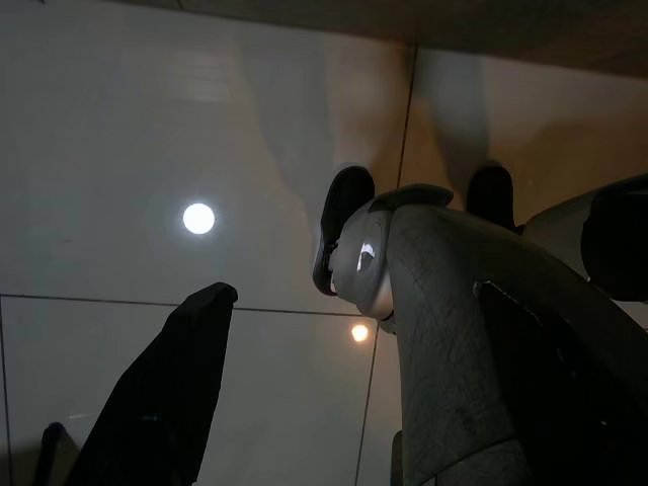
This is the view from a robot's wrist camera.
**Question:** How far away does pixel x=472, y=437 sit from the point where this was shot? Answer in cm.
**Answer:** It's roughly 10.1cm from the lens.

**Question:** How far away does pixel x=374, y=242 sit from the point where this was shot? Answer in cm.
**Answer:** It's roughly 26.6cm from the lens.

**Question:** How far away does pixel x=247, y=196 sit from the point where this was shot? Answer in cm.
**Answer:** It's roughly 59.1cm from the lens.

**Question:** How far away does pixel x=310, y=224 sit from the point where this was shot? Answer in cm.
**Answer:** It's roughly 61.1cm from the lens.

